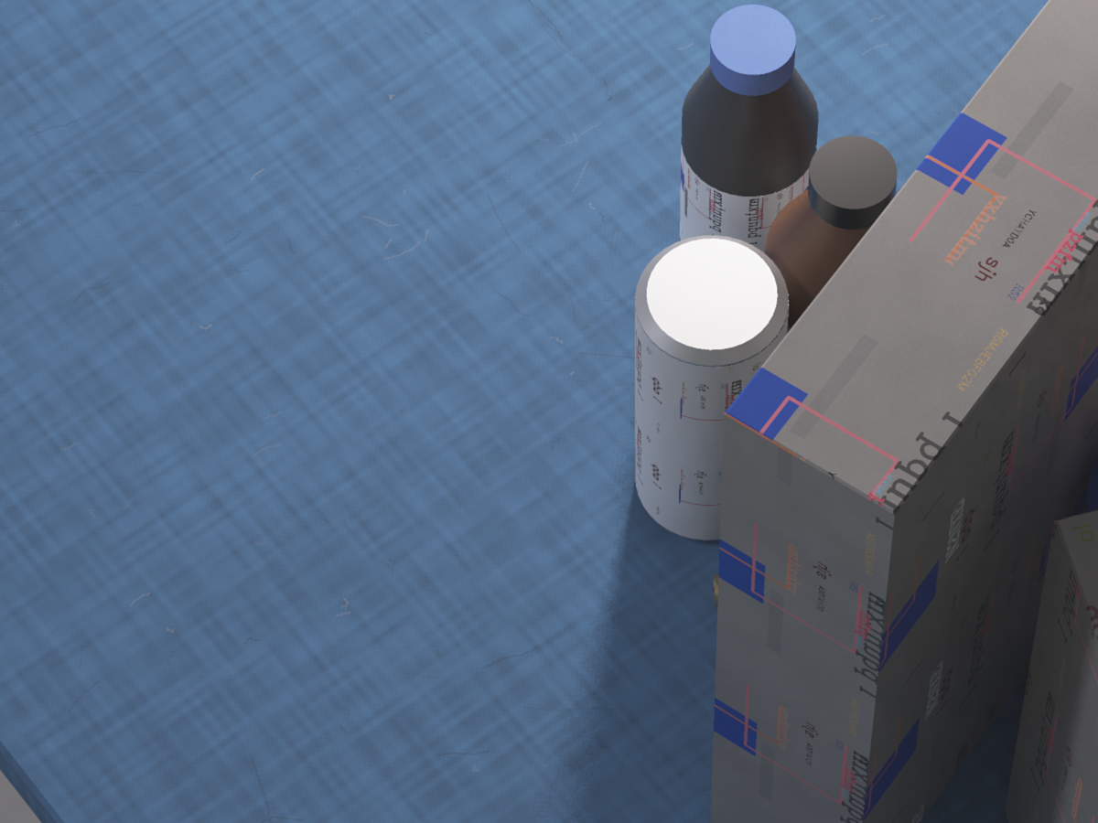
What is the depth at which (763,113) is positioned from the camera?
154.0cm

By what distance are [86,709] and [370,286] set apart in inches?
8.04

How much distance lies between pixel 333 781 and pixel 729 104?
280 mm

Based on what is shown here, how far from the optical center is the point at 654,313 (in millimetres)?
1498

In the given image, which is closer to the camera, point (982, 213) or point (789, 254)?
point (982, 213)

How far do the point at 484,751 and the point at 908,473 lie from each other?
0.327m

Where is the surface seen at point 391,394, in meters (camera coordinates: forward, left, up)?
(1.639, 0.059, 0.006)

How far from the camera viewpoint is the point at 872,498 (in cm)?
127.8

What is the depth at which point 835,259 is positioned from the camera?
1.501 meters

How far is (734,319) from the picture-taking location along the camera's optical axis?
1.496m

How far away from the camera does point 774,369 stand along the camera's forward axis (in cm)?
130.0

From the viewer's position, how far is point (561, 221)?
167.6 cm

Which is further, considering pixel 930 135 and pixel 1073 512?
pixel 930 135

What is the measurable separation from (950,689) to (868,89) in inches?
12.63

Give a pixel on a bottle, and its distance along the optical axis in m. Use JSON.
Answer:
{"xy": [746, 130], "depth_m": 1.544}

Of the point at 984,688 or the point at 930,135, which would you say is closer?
the point at 984,688

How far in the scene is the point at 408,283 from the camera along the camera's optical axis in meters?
1.664

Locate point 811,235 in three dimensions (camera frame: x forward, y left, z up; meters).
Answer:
(1.503, -0.090, 0.061)
